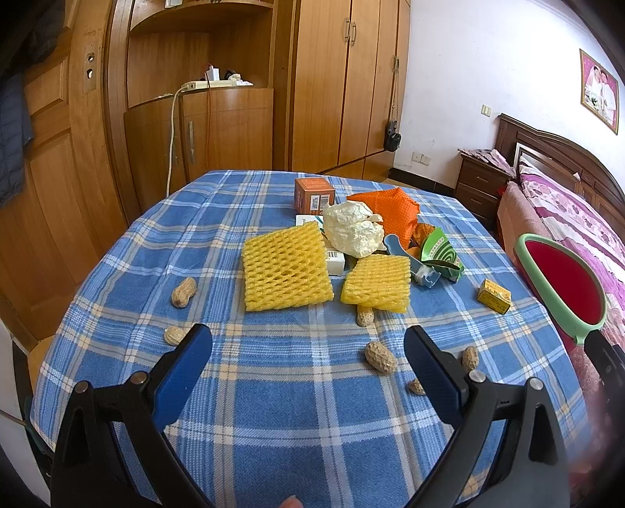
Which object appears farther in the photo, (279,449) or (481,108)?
(481,108)

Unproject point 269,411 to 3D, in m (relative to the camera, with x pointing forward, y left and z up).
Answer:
(0.131, 0.026, -0.098)

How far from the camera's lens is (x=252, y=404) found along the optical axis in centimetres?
13.3

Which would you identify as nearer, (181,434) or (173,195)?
(181,434)

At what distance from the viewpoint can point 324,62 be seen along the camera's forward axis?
0.762 m

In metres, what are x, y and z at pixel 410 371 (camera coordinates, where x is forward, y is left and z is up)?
(0.158, -0.077, -0.086)

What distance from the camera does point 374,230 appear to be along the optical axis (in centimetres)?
22.8

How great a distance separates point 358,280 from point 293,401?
0.117 m

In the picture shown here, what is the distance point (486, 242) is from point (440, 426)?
1.063 feet

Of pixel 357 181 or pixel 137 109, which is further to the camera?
pixel 137 109

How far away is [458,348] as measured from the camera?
172 mm

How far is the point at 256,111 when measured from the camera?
740 mm

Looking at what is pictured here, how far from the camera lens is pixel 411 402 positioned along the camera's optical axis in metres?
0.137

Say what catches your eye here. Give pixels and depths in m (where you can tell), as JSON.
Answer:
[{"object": "crumpled white paper", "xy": [352, 229], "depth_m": 0.224}, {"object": "green wrapper", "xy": [440, 252], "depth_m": 0.250}, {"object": "orange box", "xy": [315, 192], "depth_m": 0.302}, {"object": "orange net", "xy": [395, 209]}, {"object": "small yellow box", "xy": [494, 296], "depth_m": 0.202}, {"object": "blue plaid tablecloth", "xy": [274, 391], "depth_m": 0.143}]

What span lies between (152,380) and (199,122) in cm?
82.7

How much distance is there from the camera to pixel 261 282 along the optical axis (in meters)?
0.203

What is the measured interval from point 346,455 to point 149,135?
1013 mm

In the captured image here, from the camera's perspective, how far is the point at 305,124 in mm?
872
